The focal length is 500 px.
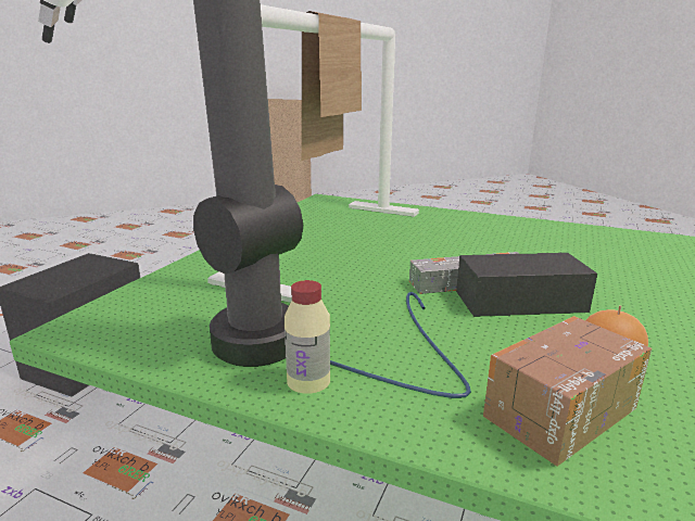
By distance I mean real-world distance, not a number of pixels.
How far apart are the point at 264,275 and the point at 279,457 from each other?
0.925 metres

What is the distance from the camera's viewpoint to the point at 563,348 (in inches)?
18.28

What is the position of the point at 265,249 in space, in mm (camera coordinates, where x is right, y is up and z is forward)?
(-86, 12, 524)

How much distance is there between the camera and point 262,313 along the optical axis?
0.556 meters

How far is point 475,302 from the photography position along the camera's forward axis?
662 millimetres

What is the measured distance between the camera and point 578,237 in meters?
0.988

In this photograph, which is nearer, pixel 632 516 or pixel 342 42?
pixel 632 516

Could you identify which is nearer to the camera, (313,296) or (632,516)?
(632,516)

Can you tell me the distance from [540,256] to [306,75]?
455 mm

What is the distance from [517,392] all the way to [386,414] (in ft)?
0.408

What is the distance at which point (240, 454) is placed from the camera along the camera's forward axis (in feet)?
4.349

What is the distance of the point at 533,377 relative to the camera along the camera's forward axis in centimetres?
42.2

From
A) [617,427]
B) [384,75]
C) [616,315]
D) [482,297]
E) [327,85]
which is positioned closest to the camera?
[617,427]

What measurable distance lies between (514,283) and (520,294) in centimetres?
1.9

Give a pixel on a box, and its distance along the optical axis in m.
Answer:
(565, 386), 0.409 m

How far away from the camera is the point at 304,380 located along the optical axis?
19.94 inches

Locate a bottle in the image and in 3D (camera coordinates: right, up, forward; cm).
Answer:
(307, 339), at (-3.9, -7.7, 48.9)

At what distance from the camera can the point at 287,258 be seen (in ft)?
2.846

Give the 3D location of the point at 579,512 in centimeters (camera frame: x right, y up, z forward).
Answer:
(17.4, -19.0, 37.7)
